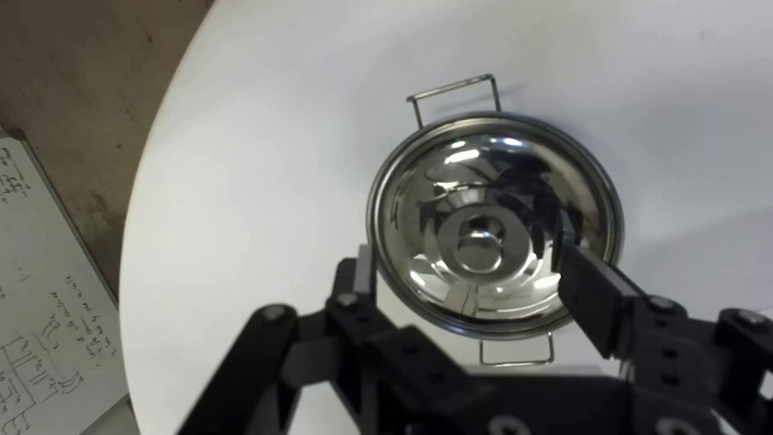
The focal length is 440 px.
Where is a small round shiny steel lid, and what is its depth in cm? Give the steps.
Location: (460, 237)
Edge pixels: (419, 314), (562, 132)
Size in the image = sqrt((562 - 419)^2 + (314 - 132)^2) = 231 px
Actual size: about 10.3 cm
Depth = focal length * actual size / size in the image = 440 * 10.3 / 231 = 19.6 cm
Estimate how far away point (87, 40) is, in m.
1.18
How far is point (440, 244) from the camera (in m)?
0.19
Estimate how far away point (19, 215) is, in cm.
136.8
